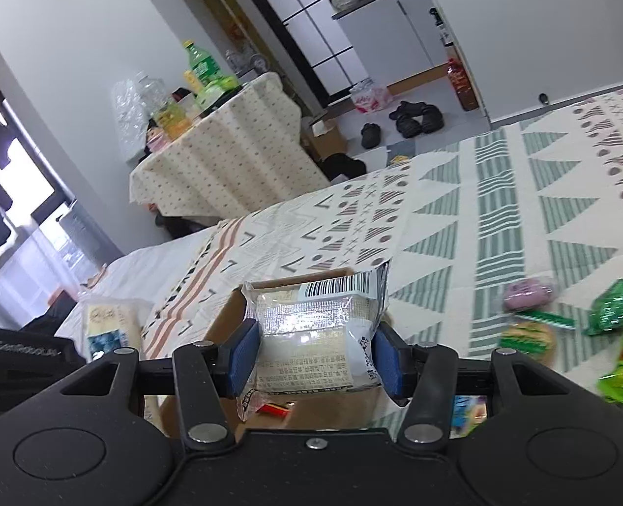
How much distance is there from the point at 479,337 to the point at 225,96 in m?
0.903

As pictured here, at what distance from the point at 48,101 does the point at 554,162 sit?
195.6cm

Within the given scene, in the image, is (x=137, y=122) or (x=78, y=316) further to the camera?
(x=137, y=122)

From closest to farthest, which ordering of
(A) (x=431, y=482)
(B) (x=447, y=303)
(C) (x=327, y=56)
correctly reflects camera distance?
(A) (x=431, y=482) → (B) (x=447, y=303) → (C) (x=327, y=56)

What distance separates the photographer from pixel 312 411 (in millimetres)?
227

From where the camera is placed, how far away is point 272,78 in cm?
108.6

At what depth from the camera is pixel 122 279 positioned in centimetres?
110.7

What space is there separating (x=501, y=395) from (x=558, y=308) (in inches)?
10.21

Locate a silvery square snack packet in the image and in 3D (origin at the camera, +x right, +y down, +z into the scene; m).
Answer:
(314, 323), at (0.001, 0.026, 0.131)

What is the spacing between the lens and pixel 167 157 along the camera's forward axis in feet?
3.004

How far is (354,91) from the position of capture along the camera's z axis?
253.9 centimetres

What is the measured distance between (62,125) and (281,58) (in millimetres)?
2296

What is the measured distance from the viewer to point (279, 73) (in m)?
3.116

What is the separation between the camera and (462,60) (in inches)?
56.05

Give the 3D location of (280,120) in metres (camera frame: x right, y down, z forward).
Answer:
(-0.095, -0.399, 1.058)

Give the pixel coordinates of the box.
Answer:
(223, 323)

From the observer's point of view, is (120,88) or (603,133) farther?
(120,88)

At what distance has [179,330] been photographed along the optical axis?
63.4 cm

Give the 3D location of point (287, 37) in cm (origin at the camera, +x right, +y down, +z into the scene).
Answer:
(-23.0, -199.0, 297.2)

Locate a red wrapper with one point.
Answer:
[275,408]
